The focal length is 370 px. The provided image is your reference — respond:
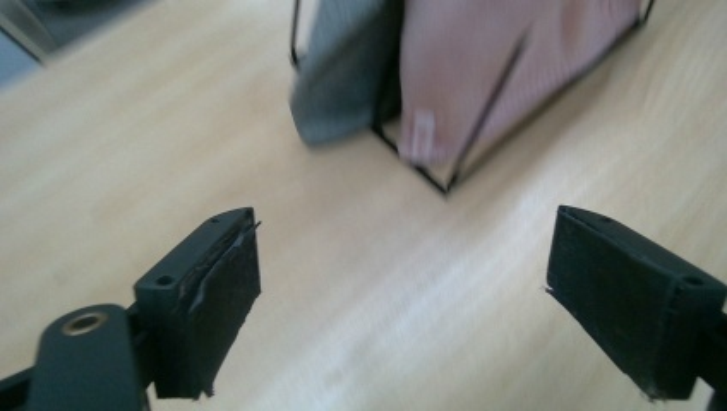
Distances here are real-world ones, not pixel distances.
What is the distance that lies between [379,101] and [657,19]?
0.20m

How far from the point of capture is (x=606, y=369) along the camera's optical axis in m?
0.16

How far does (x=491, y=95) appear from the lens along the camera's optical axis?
17.7 centimetres

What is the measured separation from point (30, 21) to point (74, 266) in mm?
1518

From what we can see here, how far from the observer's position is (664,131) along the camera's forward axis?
0.21 m

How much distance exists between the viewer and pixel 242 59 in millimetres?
290

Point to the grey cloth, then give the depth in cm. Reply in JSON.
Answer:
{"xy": [343, 72], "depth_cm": 19.5}

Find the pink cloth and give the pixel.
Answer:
(504, 65)

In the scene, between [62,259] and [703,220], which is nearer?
[703,220]

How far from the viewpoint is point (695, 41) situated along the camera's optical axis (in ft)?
0.78

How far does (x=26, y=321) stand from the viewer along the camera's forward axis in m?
0.21

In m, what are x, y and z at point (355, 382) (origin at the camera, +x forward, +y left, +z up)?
(0.176, 0.004, -0.084)

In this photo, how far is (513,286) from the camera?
186 mm

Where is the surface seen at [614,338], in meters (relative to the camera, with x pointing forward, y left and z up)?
(0.076, -0.052, -0.028)

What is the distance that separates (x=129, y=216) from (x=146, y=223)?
15 mm

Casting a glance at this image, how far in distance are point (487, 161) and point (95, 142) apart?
27.4cm

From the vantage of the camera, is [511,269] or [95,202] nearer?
[511,269]

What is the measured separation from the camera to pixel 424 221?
208mm
